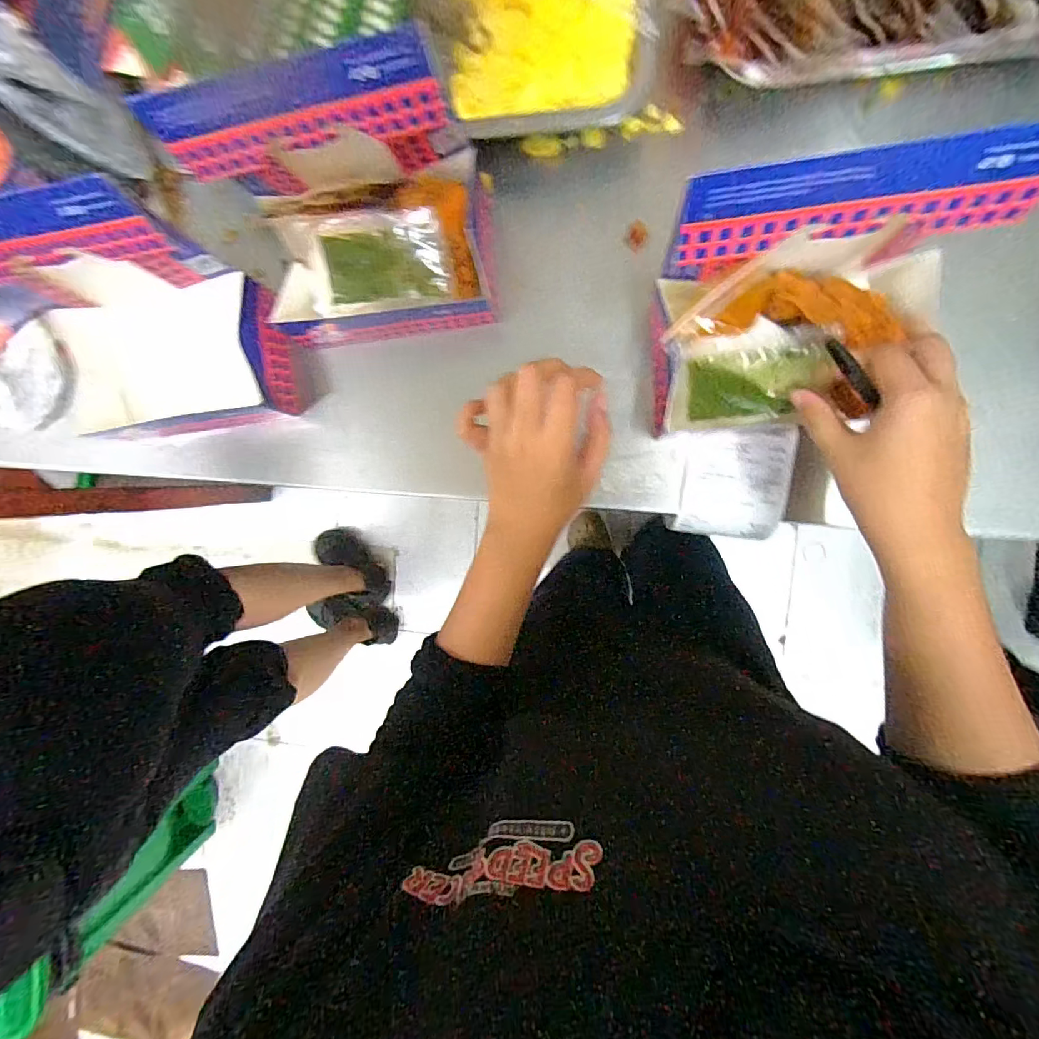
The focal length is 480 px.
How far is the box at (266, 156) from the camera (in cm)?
33.8
